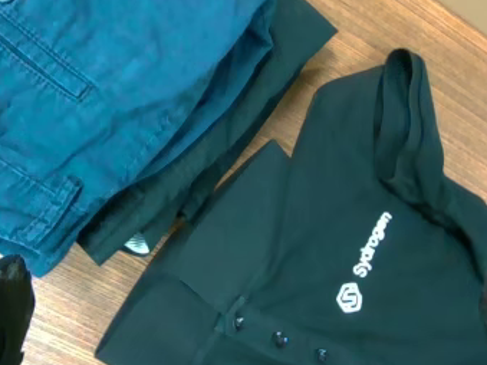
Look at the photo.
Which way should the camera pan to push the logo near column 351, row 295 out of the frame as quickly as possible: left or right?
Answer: left
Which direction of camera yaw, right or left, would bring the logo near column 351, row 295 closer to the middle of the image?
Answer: right
